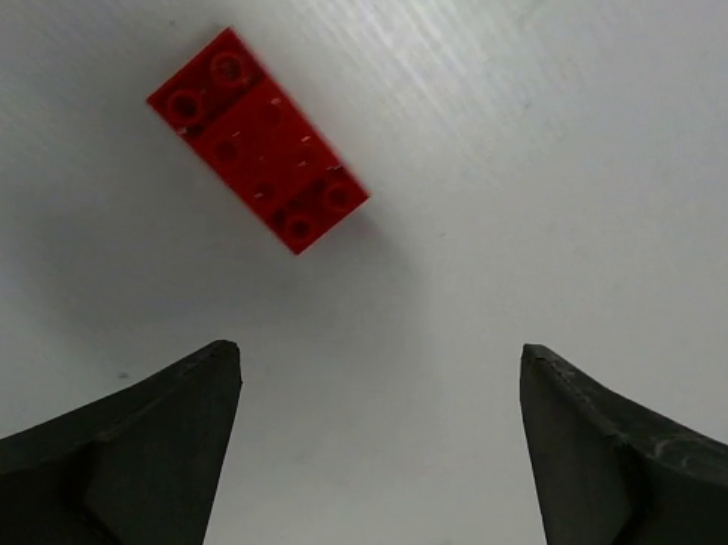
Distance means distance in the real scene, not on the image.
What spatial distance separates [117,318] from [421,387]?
12.3 centimetres

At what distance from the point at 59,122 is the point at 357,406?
0.15m

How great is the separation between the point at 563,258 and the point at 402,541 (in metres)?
0.16

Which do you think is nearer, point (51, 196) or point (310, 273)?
point (51, 196)

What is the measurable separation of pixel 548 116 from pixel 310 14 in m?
0.09

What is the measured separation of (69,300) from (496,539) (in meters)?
0.24

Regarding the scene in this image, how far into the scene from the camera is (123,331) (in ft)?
0.71

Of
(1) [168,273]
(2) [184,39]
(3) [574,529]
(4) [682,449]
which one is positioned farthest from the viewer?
(1) [168,273]

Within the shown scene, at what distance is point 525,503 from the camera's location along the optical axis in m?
0.29

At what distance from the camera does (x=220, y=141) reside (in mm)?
170

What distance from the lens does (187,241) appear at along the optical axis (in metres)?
0.21

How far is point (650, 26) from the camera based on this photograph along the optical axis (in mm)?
201

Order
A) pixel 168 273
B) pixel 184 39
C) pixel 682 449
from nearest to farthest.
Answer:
pixel 682 449 → pixel 184 39 → pixel 168 273

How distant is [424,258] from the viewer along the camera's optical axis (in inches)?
8.85

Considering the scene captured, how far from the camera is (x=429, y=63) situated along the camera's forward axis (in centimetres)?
19.4

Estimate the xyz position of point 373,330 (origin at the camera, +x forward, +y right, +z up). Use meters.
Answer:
(0.234, 0.004, -0.023)

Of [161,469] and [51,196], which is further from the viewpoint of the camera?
[51,196]

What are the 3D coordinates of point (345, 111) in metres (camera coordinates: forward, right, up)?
(0.197, -0.006, 0.053)

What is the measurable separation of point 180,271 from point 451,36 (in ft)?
0.40

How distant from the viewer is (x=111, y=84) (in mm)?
182

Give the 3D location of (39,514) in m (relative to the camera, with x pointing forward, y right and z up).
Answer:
(0.070, -0.038, -0.028)

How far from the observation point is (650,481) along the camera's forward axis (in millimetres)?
68

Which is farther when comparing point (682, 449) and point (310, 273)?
point (310, 273)
